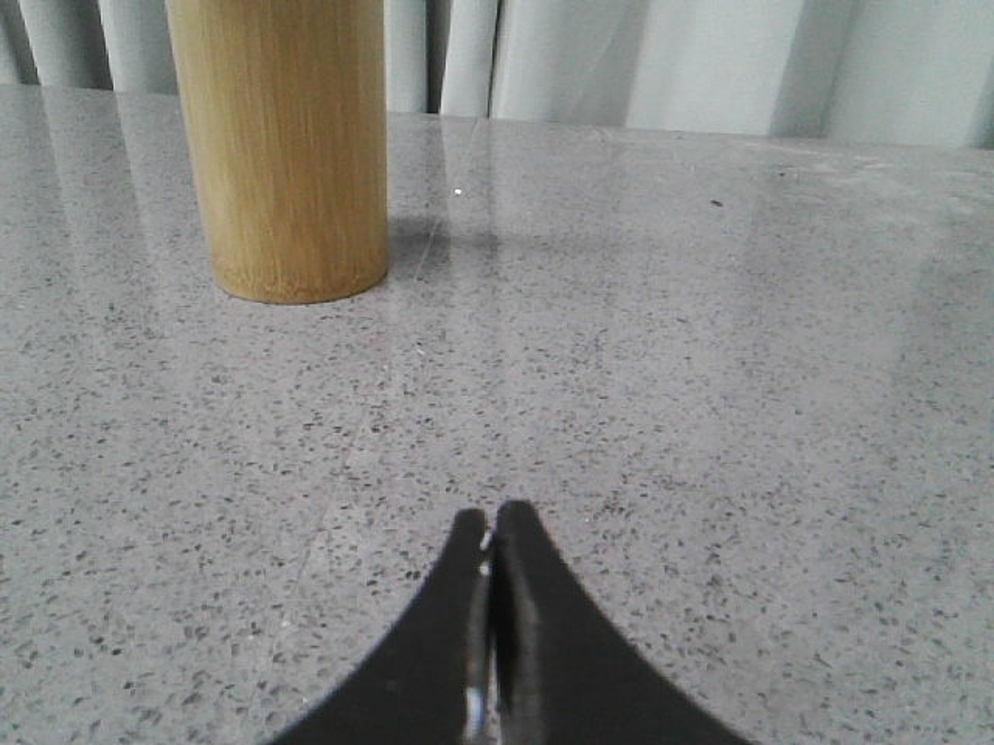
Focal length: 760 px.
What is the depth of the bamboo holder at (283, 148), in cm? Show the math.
Actual span ~ 7.8 cm
Edge pixels: (188, 152), (385, 152)
Span in pixels = 385 - 188 = 197 px
Depth = focal length * actual span / span in pixels = 760 * 7.8 / 197 = 30.1 cm
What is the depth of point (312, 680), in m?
0.170
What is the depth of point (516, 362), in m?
0.296
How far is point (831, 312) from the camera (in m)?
0.349
